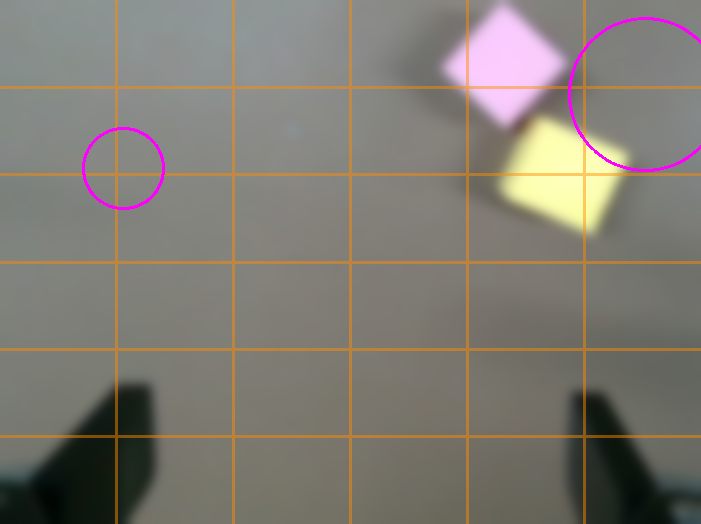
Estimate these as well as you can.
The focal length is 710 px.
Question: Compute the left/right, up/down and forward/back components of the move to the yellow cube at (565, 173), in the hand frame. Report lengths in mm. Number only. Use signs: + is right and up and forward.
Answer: 117, 26, 316

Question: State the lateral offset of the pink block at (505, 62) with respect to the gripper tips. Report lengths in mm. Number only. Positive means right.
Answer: 75

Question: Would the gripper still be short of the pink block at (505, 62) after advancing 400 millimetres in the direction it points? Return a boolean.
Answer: false

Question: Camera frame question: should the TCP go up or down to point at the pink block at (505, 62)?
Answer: up

